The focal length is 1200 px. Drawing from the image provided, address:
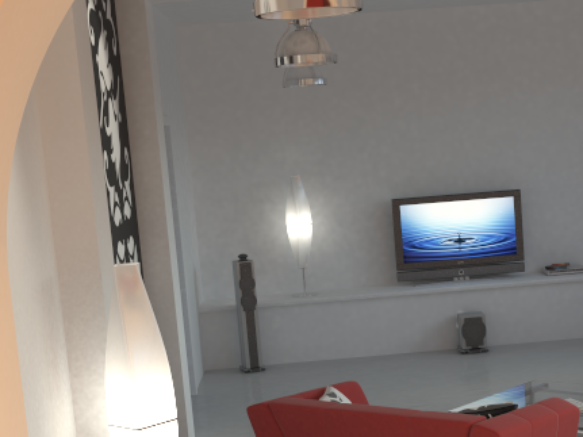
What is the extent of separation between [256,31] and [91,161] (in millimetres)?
7153

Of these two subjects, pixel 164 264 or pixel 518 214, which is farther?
pixel 518 214

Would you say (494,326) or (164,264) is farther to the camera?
(494,326)

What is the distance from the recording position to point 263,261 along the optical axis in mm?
12824

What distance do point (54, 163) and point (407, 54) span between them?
7512mm

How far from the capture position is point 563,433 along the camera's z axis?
21.8ft

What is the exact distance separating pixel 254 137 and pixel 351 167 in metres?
1.05

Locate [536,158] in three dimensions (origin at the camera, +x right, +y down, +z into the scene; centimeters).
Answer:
(261, -64, 1272)

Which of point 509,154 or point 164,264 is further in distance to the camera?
point 509,154

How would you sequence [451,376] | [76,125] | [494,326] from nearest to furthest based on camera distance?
[76,125], [451,376], [494,326]

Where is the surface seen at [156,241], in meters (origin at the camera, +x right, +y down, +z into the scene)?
(-0.94, 0.17, 8.50)

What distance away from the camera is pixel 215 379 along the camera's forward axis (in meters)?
11.8

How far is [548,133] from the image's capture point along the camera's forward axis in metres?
12.7

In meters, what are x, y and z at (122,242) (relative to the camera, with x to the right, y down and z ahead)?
(-1.07, 0.16, 7.72)

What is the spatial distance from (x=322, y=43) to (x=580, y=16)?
630cm

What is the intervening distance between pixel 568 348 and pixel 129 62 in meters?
5.62

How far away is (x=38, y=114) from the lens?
5635 mm

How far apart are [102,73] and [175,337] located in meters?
2.01

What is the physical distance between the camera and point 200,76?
12695 millimetres

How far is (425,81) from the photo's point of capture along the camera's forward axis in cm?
1268

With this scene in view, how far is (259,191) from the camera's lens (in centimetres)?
1277

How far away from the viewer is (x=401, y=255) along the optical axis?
12.6 m

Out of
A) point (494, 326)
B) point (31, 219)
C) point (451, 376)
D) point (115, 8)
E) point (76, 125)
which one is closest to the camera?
point (31, 219)
